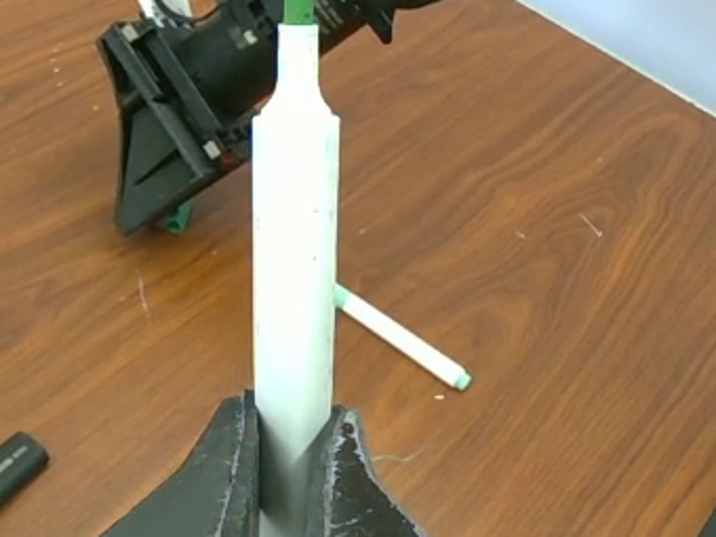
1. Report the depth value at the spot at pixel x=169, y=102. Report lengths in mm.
471
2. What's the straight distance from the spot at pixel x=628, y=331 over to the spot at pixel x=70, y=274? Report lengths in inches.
14.6
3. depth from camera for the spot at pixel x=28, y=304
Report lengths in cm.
48.9
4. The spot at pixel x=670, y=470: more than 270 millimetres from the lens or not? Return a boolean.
true
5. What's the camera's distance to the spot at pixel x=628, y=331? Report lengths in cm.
56.3
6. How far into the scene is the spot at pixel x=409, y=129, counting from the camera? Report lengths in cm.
66.6
